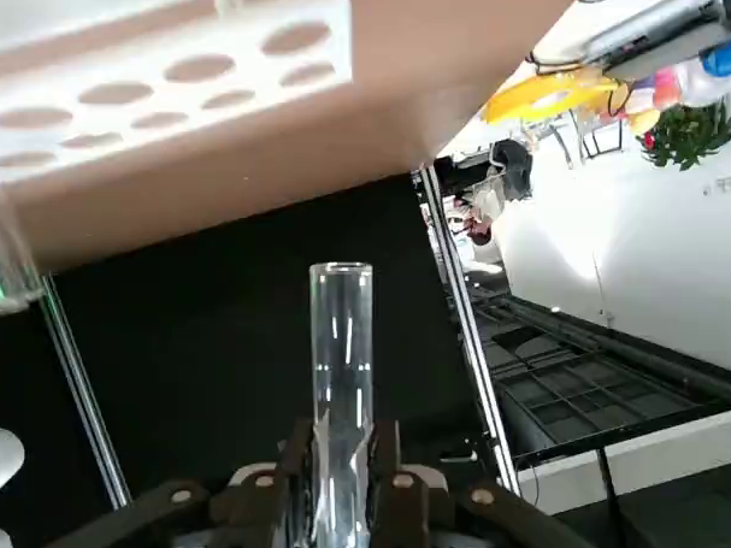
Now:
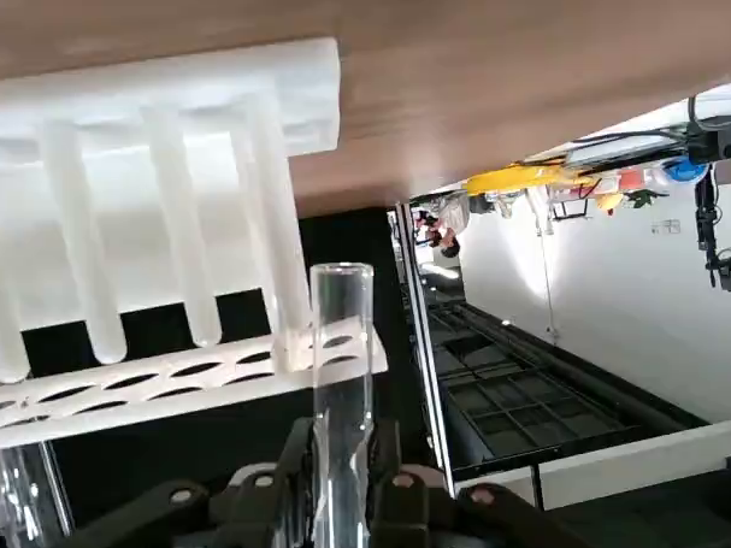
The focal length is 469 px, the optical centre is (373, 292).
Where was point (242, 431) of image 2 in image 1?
[289, 413]
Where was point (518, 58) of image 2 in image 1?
out of view
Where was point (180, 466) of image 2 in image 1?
[231, 452]
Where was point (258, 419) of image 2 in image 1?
[303, 400]
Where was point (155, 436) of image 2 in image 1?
[205, 423]
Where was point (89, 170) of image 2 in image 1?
out of view
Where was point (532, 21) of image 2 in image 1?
out of view
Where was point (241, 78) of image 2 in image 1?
out of view
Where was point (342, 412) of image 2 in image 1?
moved
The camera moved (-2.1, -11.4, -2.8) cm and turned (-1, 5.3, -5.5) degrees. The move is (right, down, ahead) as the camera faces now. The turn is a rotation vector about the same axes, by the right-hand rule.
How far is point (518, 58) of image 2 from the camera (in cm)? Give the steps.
Match in image 1: out of view, so can't triangulate
Depth: about 16.6 cm
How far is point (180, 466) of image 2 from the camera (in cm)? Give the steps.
Match in image 1: (231, 452)
Lens distortion: small
With the camera's turn undone = (231, 452) rotated by (1, -5.3, 5.5) degrees = (168, 431)
Shift in y = 431 - 466 = -35 px
Pixels from centre = 431 - 292 = 139 px
Depth = (focal length * move down - pixels from centre * move ahead) / shift = (469 * (-11.4) - 139 * (-2.8)) / (-35) = (-5346.6 - (-389.2)) / (-35) = -4957.4 / (-35) = 141.6 cm
